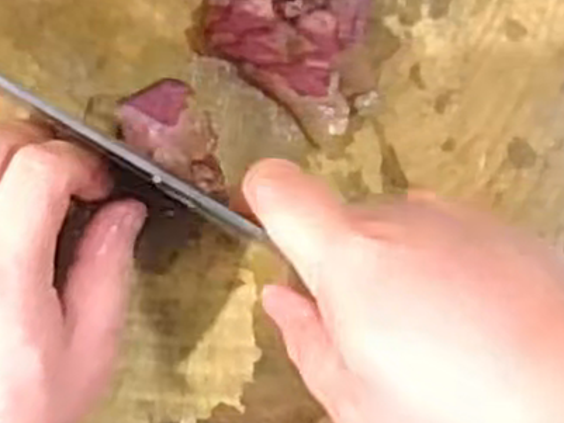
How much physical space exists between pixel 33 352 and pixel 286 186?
0.10 metres

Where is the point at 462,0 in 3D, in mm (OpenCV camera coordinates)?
(76, -89, 448)

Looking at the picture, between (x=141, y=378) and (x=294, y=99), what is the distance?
5.06 inches

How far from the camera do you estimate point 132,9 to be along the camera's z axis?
43.4cm

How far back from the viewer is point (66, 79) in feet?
1.42

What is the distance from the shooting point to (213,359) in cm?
43.7

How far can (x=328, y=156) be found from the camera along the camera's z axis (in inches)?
17.46

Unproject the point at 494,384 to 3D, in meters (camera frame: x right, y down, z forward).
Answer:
(0.058, 0.047, 0.301)

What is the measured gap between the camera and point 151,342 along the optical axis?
17.17 inches

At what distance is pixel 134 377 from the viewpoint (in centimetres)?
43.6

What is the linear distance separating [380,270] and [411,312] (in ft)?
0.05

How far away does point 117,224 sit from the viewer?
1.296ft

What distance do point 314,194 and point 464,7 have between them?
6.20 inches

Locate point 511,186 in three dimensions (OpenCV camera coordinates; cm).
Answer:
(9.6, -1.1, 45.2)

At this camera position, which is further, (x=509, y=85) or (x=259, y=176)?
(x=509, y=85)

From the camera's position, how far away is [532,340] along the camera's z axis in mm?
301

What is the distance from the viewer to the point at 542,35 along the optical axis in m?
0.45

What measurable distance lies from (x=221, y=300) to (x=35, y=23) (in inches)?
5.36

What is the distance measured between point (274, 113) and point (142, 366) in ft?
0.38

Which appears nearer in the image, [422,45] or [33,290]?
[33,290]
